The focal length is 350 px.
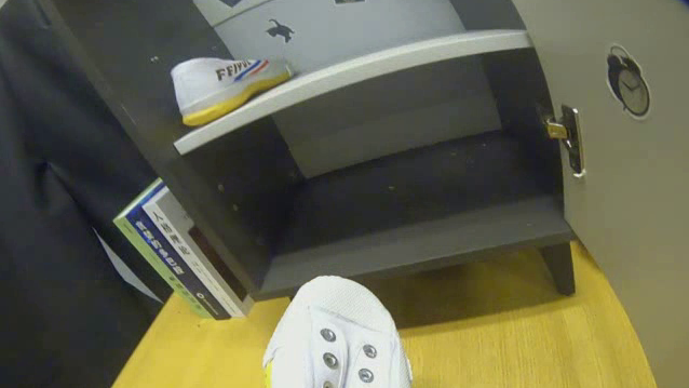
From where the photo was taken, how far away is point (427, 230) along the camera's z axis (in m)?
0.374

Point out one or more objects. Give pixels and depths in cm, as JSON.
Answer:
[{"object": "open shoe cabinet", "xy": [294, 152], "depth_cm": 64.2}]

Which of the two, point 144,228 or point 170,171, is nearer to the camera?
point 170,171

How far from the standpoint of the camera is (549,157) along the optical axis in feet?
1.180

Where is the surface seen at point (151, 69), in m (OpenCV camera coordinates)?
(-0.202, -0.176, 0.336)

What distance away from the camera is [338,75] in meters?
0.287

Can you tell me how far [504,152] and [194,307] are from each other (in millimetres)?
580

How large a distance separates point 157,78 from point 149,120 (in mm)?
76

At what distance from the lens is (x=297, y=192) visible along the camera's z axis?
59.3cm

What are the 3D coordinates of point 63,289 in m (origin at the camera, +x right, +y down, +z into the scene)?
(-0.632, 0.199, 0.588)

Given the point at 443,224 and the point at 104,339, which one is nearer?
the point at 443,224

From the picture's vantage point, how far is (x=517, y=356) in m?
0.305

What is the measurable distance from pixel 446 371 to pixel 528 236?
184mm

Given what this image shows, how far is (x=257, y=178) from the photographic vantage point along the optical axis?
1.566 feet

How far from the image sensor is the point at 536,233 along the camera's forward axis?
0.309 meters

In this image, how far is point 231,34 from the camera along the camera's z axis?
0.525 meters

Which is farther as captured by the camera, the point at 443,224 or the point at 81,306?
the point at 81,306

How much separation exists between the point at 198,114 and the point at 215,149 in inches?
3.35
